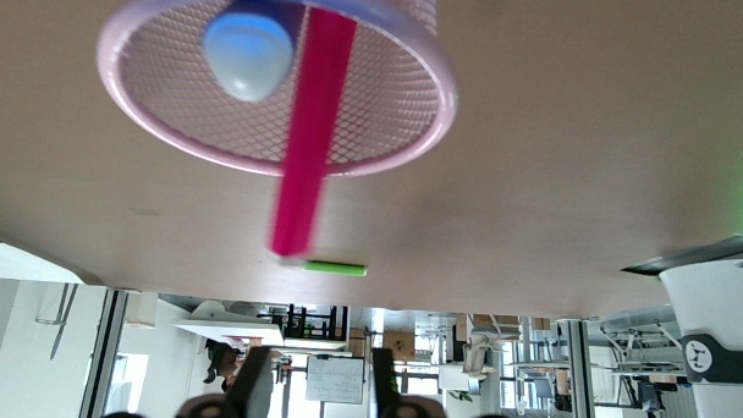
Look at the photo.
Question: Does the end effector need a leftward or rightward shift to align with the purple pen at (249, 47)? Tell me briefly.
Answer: I'm going with left.

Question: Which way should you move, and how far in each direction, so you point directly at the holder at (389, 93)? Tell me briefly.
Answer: About 2.1 centimeters to the right and 9.5 centimeters up.

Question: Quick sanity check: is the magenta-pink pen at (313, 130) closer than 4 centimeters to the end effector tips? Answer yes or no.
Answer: no

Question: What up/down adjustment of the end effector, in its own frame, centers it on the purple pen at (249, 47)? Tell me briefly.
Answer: Looks like 10.1 centimeters up.

